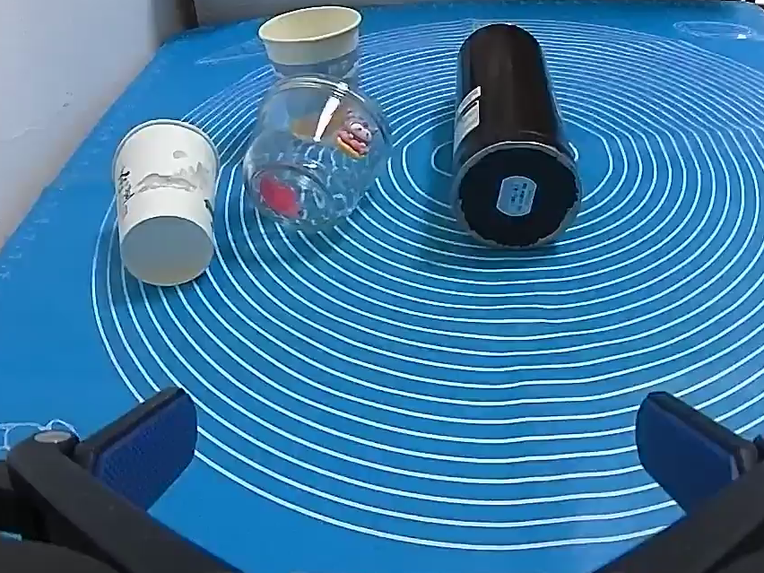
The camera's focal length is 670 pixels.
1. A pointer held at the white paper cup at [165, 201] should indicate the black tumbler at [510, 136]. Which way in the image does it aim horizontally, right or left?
right
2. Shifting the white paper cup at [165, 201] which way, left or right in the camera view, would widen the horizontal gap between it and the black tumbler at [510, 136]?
left
